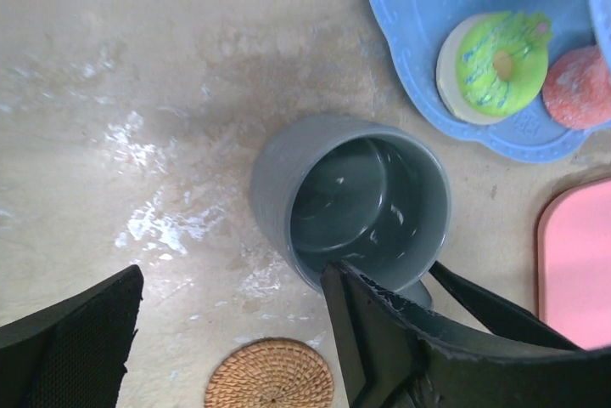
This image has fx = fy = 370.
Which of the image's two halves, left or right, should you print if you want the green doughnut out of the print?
left
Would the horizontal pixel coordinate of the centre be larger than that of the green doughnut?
no
